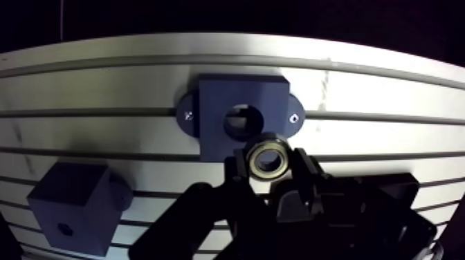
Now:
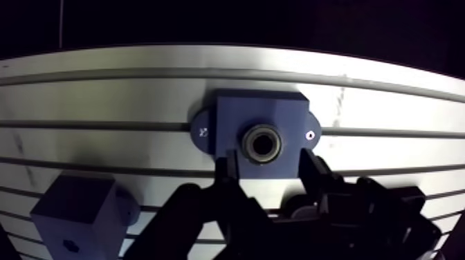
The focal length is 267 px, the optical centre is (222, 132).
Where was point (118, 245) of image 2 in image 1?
[112, 230]
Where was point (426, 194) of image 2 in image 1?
[420, 181]
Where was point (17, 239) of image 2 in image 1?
[17, 229]
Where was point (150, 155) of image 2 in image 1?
[140, 140]
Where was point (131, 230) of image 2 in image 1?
[125, 216]
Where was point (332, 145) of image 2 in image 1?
[318, 129]
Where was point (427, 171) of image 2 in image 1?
[421, 157]
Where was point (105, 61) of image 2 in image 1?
[96, 51]
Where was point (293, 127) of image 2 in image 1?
[276, 111]
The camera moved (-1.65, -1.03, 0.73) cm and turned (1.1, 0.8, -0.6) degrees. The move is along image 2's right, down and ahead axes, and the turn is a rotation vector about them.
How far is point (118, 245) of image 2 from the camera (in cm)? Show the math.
In image 1: (112, 230)
Lens distortion: too large to triangulate
Estimated depth: about 25.4 cm
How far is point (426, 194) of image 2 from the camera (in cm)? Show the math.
In image 1: (420, 181)
Lens distortion: too large to triangulate
Estimated depth: about 28.8 cm
